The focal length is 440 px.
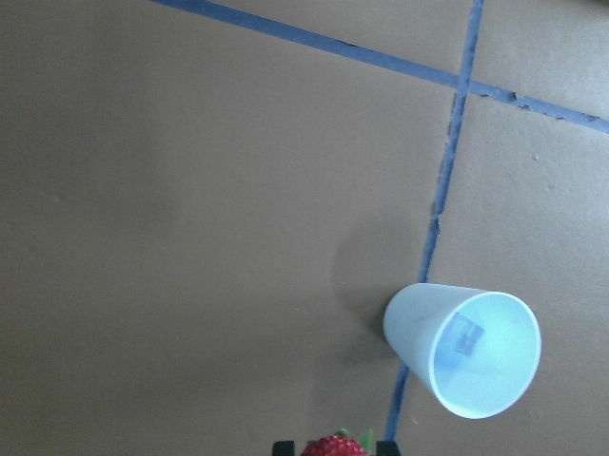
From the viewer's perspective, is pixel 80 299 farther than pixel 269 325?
No

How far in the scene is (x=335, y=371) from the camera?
31.8 cm

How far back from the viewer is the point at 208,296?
29.5 centimetres

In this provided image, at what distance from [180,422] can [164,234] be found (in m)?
0.126

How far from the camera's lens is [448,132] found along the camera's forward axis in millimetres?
332

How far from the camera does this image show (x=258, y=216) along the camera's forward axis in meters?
0.300

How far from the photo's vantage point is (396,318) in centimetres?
30.7

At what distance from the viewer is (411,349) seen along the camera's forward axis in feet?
0.925

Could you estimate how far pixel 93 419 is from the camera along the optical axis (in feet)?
0.922

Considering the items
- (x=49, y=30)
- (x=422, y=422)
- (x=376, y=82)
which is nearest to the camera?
(x=49, y=30)

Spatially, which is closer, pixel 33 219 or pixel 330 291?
pixel 33 219

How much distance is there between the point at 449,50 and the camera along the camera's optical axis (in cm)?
32.8

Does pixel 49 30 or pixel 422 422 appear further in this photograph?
pixel 422 422

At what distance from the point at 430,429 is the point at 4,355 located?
30.0 centimetres

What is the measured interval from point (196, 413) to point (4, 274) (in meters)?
0.148

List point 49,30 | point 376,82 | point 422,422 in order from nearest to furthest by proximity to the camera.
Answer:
point 49,30 → point 376,82 → point 422,422

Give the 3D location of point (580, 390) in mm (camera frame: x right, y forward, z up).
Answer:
(238, 379, -138)

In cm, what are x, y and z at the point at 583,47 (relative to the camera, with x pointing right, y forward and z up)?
(22.7, 35.8, 15.0)

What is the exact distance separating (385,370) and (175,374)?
150 millimetres

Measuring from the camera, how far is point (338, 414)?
0.322 meters

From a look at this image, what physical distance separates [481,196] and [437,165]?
0.149 ft

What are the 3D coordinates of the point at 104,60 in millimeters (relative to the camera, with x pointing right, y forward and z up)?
(-122, 269, 104)

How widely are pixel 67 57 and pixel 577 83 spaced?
377 mm
